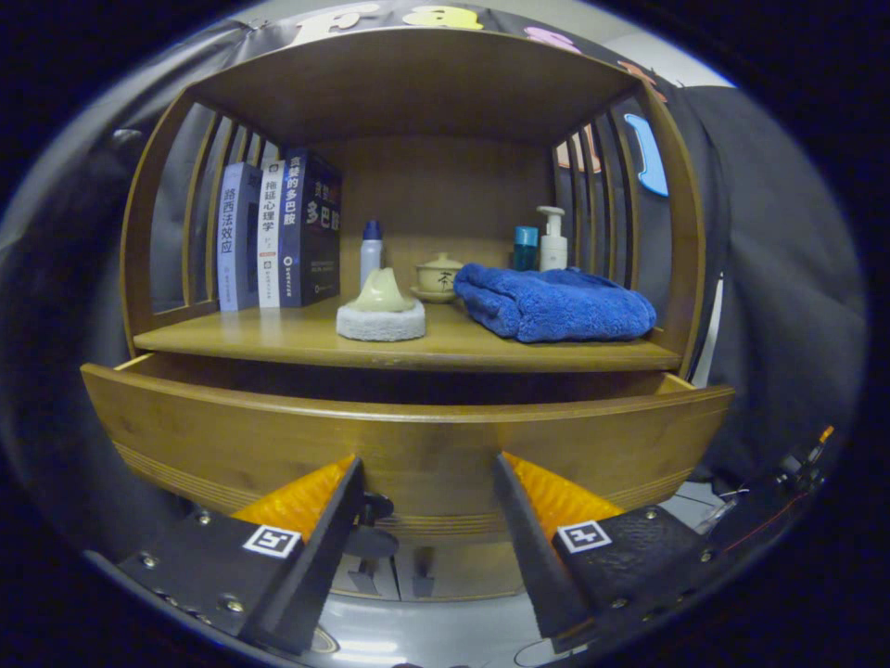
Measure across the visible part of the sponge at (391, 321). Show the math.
Real span ≈ 6.8 cm
Edge pixels: (336, 325), (425, 319)
Span in the image = √((425 − 336)² + (325 − 319)²) = 89 px
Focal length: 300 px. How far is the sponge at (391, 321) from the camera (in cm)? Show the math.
Depth = focal length × real span / span in the image = 300 × 6.8 / 89 = 22.9 cm
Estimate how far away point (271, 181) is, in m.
0.312
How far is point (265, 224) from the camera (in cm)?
33.2
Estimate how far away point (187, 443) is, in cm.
12.8
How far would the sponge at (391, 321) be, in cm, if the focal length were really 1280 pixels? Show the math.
Depth = focal length × real span / span in the image = 1280 × 6.8 / 89 = 97.8 cm
